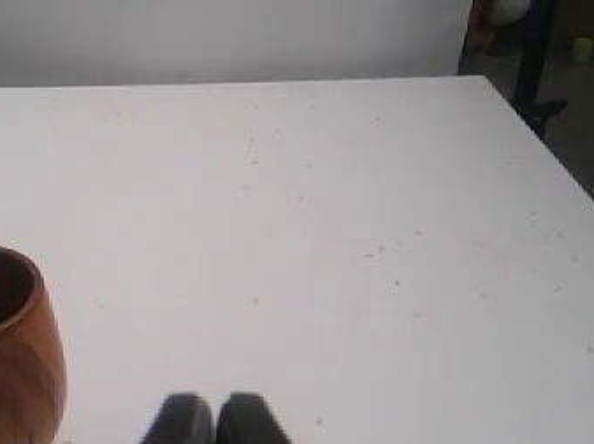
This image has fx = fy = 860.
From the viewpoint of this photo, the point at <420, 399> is 39.4 centimetres away.
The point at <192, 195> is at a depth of 54.0 centimetres.
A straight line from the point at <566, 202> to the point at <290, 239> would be 17.7 centimetres long.
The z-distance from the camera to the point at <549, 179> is 58.2 centimetres.
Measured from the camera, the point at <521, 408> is 39.4 centimetres away.
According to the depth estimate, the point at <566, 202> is 55.6 centimetres from the camera.
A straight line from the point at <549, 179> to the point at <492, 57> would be 197.4 centimetres long.
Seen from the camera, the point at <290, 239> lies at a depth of 50.2 centimetres.
